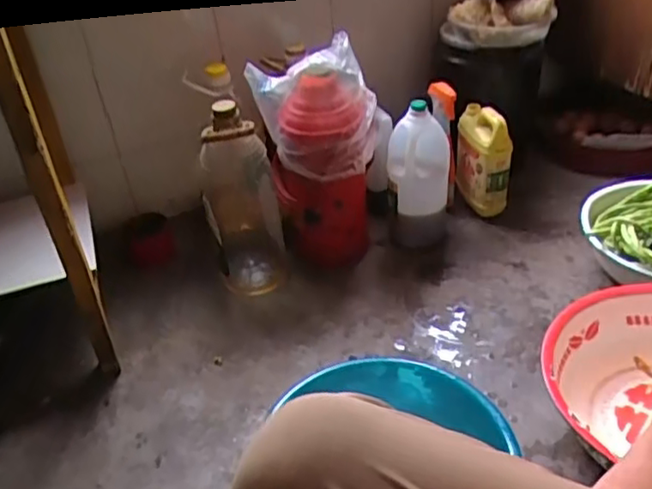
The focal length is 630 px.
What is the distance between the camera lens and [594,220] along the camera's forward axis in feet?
3.687

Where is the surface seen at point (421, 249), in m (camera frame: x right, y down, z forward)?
(0.196, 0.010, 1.296)

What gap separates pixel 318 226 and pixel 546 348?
505 millimetres

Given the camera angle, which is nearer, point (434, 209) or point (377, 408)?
point (377, 408)

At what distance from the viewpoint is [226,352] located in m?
1.075

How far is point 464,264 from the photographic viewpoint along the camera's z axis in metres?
1.207

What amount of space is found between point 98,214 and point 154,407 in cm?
55.0

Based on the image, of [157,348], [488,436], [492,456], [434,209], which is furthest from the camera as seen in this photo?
[434,209]

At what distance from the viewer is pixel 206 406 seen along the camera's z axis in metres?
0.972

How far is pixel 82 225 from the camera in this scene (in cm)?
104.8

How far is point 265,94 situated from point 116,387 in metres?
0.556

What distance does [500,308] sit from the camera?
3.580 ft

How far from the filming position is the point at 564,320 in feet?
3.011

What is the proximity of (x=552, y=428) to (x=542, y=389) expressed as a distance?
0.246 feet

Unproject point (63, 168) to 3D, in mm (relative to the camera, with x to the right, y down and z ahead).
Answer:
(-479, -139, 1153)

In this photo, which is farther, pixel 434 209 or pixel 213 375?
pixel 434 209

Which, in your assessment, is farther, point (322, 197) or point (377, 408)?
point (322, 197)

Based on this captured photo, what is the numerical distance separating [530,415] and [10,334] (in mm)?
800

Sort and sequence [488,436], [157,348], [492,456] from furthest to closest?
1. [157,348]
2. [488,436]
3. [492,456]

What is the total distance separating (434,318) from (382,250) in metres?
0.226

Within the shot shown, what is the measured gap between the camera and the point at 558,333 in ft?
2.983

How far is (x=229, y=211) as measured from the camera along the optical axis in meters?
1.240

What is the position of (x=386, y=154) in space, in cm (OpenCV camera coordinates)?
(12.4, -18.4, 129.4)
